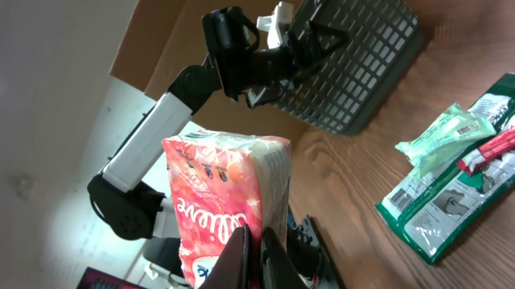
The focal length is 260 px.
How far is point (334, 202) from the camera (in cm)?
62.8
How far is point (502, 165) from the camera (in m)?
0.33
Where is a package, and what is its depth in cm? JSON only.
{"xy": [460, 128], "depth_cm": 37.8}
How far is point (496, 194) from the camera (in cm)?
32.4
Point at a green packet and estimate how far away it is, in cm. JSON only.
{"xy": [435, 203], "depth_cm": 38.4}
